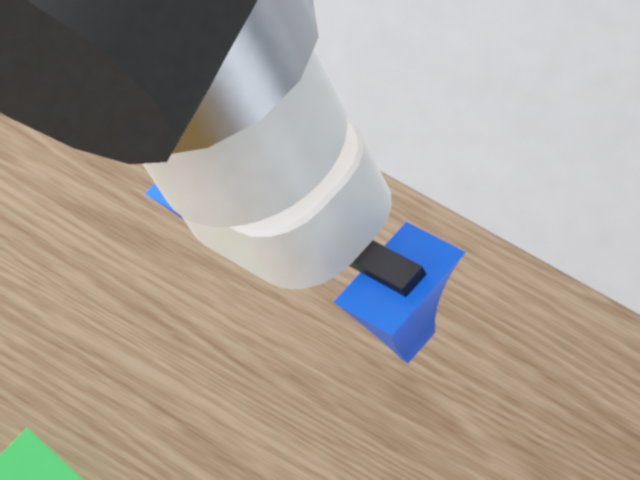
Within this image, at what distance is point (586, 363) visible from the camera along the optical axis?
0.966m

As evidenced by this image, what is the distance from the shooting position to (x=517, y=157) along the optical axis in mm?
1892

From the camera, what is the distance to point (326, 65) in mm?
1927

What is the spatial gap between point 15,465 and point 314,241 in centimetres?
36.0

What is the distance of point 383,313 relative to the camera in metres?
0.610

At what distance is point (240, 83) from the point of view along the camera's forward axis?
547mm

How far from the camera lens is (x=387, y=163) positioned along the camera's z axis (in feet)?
6.198

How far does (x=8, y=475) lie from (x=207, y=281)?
0.157 meters

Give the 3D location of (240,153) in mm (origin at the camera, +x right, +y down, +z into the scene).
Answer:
(-26, -28, 574)

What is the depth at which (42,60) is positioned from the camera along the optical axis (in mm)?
507

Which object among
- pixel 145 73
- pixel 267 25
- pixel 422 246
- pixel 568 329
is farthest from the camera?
pixel 568 329

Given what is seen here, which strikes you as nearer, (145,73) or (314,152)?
(145,73)

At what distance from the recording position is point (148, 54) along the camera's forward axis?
0.488m

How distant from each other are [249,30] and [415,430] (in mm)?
451

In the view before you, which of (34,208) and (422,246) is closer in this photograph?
(422,246)

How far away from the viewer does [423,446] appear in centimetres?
95.0

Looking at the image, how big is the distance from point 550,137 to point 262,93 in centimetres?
137.3

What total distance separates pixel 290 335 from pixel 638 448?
7.83 inches

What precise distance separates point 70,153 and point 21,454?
0.614 feet

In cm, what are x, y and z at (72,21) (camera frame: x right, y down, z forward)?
(-6.7, -5.9, 47.3)

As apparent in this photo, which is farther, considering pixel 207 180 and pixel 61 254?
pixel 61 254

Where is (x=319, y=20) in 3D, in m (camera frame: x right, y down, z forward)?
(-0.001, -0.243, 1.945)

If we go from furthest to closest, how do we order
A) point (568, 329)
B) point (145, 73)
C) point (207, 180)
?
point (568, 329), point (207, 180), point (145, 73)
